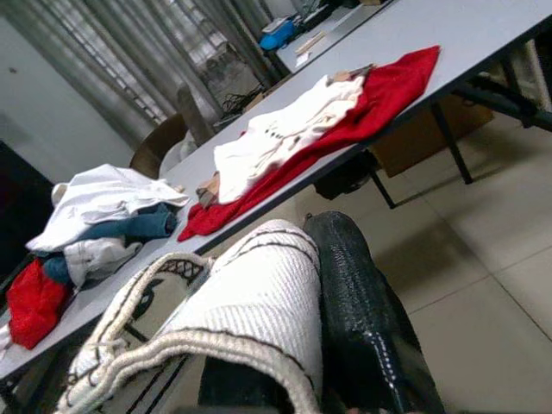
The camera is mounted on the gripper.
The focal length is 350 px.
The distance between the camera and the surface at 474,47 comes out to 53.7 cm.
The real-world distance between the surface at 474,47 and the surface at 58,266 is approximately 93.4 cm.
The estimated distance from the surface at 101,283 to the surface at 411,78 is 78.4 cm.
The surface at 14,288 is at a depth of 88.7 cm.
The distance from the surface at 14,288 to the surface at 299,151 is 82.9 cm.
